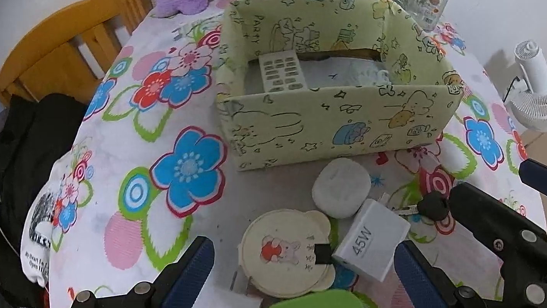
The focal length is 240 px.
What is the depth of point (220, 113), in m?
0.142
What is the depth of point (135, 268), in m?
0.172
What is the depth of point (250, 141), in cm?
17.1
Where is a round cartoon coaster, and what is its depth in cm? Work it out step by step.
Pixel: (277, 246)
Opposite edges: (238, 258), (314, 250)
Size in pixels = √((314 - 238)² + (258 - 250)²) = 76 px
Actual size ≈ 6.2 cm
Depth = focal length × actual size / size in pixels = 240 × 6.2 / 76 = 19.6 cm
